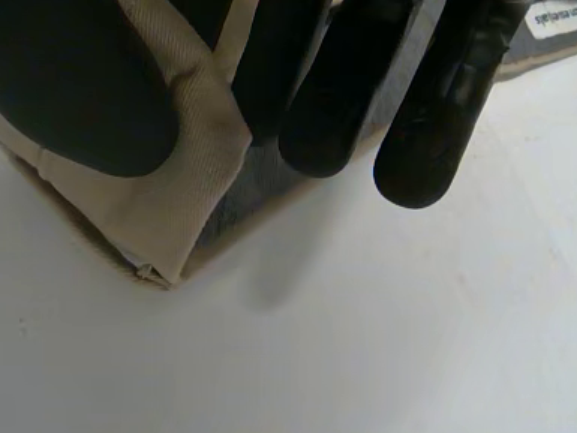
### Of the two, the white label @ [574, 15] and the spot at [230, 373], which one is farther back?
white label @ [574, 15]

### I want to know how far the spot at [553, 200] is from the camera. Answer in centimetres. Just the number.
24.1

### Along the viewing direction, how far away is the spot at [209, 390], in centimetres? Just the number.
15.5

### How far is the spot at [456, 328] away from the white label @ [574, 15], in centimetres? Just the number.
17.7

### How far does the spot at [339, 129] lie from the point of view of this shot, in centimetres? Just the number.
12.9

